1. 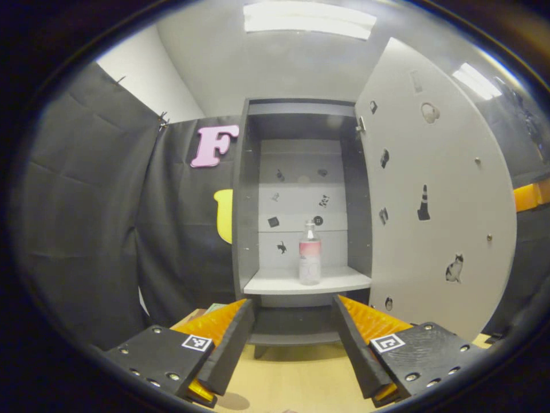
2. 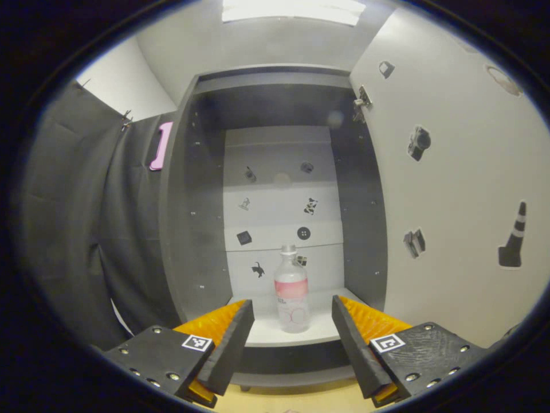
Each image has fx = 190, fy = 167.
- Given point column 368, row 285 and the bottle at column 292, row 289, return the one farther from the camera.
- point column 368, row 285
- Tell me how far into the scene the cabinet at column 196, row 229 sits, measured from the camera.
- 36.1 centimetres
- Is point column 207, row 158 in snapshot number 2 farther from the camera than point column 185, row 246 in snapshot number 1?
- no
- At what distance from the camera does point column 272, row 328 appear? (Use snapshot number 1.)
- 49.7 centimetres
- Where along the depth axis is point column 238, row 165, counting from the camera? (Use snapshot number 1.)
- 47.2 centimetres
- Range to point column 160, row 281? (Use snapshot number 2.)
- 64.4 centimetres
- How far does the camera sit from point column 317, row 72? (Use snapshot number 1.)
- 150.4 centimetres
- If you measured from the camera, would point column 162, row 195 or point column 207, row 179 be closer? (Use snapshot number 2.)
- point column 162, row 195
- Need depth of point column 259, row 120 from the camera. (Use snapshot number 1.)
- 58.8 centimetres
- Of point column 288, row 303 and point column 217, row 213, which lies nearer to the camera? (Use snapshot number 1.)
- point column 288, row 303
